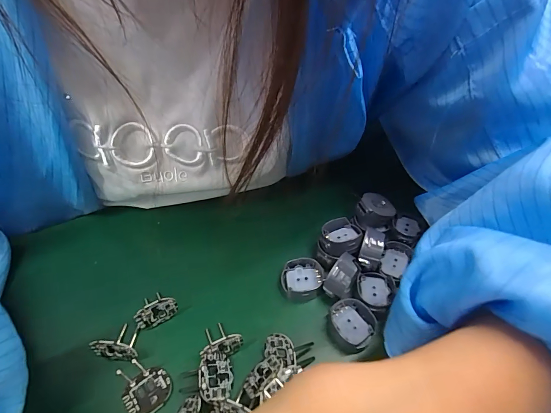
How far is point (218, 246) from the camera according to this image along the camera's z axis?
237mm

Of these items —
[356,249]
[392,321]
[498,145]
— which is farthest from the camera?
[356,249]

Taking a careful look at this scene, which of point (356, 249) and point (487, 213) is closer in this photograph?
point (487, 213)

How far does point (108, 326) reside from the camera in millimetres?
209

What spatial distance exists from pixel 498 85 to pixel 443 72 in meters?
0.031

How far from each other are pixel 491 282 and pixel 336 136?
0.154m

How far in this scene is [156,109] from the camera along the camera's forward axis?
20.5 centimetres

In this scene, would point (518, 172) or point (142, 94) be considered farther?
point (142, 94)

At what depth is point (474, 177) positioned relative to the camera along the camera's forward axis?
0.619 feet

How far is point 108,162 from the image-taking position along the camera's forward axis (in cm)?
21.7

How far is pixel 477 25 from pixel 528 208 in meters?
0.096

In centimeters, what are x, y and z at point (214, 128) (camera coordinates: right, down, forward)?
(-3.7, -4.7, 20.2)

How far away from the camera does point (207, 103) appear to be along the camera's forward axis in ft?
0.635

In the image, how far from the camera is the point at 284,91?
0.516 ft

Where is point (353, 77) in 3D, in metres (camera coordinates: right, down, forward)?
(0.042, -0.069, 0.177)

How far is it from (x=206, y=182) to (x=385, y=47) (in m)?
0.139

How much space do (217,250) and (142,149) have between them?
0.084 meters

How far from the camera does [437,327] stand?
0.116 m

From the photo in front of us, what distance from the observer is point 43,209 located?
24.6 centimetres

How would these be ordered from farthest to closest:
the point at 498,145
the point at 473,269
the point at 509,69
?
the point at 498,145 → the point at 509,69 → the point at 473,269

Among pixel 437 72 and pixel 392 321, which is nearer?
pixel 392 321

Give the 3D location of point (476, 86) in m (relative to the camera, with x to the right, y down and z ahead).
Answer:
(0.106, -0.063, 0.172)

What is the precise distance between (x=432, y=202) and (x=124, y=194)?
8.34 inches
